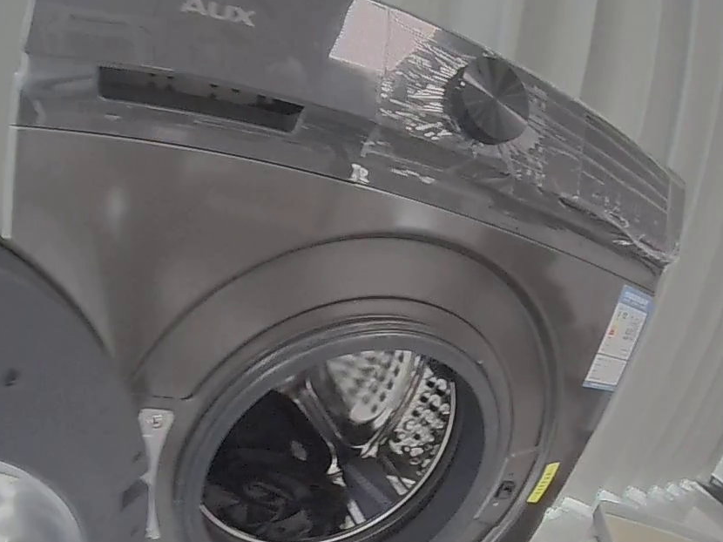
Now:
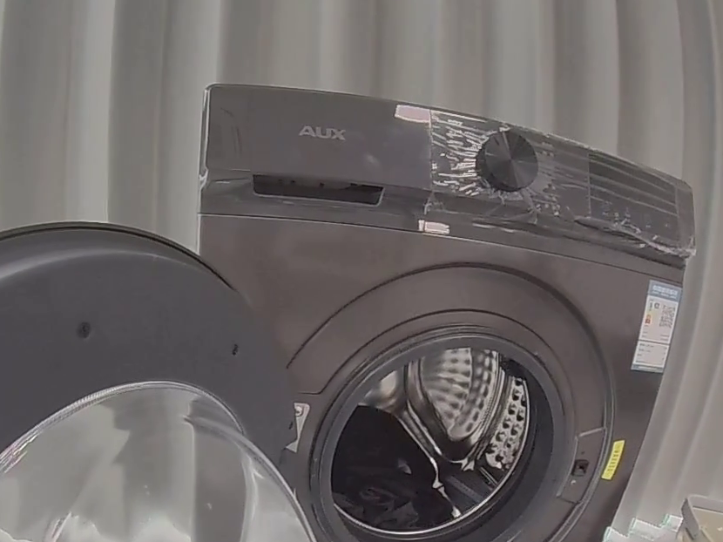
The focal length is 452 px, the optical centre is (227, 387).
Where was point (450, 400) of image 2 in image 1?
[356, 376]
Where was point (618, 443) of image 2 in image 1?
[552, 466]
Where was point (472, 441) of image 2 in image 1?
[377, 425]
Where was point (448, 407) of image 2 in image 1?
[352, 384]
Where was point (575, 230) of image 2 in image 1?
[555, 210]
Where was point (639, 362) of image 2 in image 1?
[593, 379]
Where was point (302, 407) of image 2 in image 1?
[162, 416]
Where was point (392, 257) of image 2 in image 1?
[315, 212]
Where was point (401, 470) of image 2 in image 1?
[295, 457]
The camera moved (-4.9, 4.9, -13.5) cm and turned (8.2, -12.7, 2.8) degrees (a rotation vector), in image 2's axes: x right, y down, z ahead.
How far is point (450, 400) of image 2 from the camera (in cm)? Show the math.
Same point in image 1: (356, 376)
Lens distortion: too large to triangulate
Estimated depth ≈ 76.7 cm
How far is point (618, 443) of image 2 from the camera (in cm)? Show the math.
Same point in image 1: (552, 466)
Lens distortion: too large to triangulate
Estimated depth ≈ 46.0 cm
